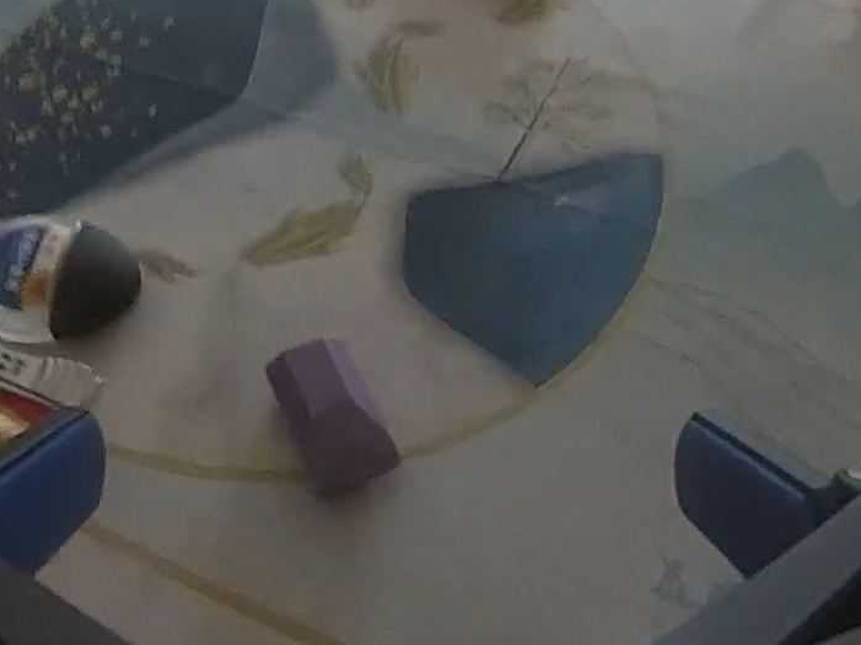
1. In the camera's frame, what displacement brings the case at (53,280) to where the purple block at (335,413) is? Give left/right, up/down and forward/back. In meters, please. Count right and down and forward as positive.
(0.077, 0.028, -0.026)
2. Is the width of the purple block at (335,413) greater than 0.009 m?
yep
